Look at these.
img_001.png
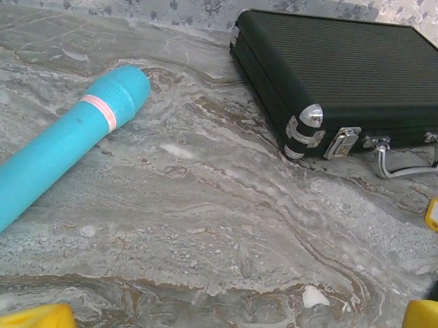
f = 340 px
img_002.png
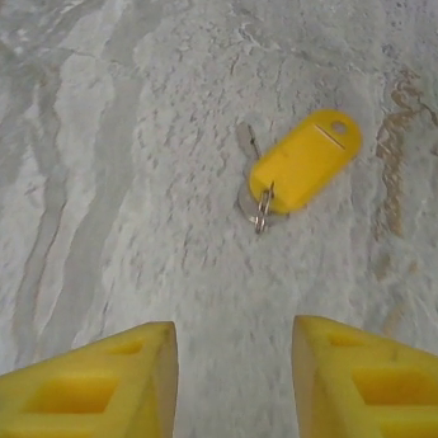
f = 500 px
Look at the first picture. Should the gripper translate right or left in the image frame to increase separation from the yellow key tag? left
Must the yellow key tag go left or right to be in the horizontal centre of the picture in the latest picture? left
